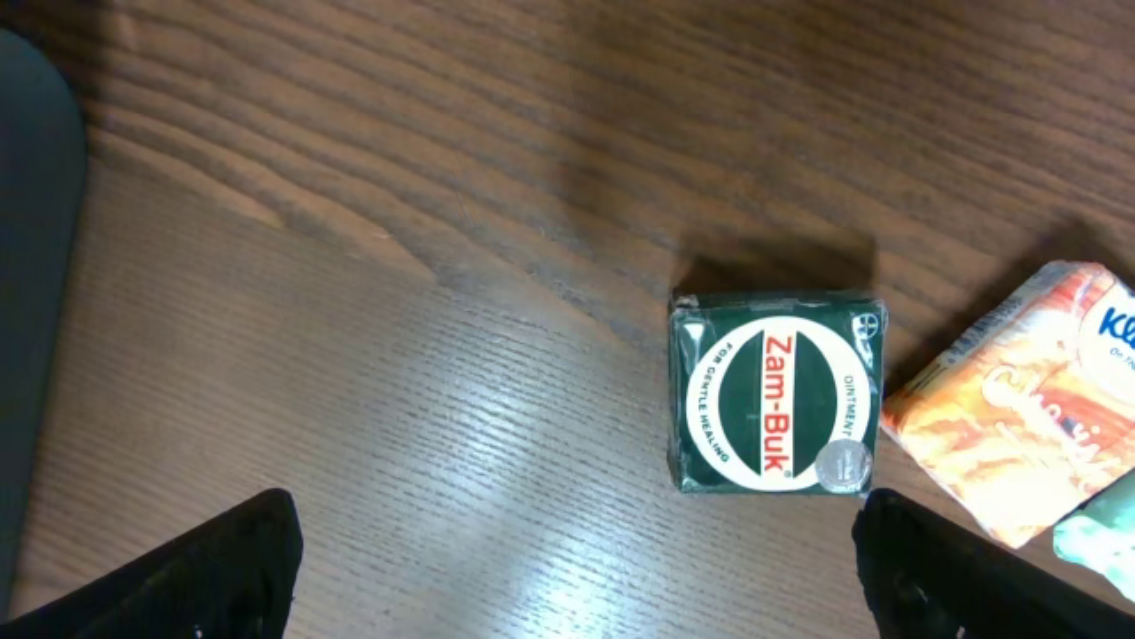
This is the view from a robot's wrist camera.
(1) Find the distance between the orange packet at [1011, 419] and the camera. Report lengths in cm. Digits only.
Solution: 16.6
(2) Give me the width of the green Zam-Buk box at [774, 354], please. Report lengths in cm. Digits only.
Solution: 6.2
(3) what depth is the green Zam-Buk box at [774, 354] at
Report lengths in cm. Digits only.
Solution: 17.2
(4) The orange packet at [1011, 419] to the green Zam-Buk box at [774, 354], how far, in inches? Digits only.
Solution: 2.8
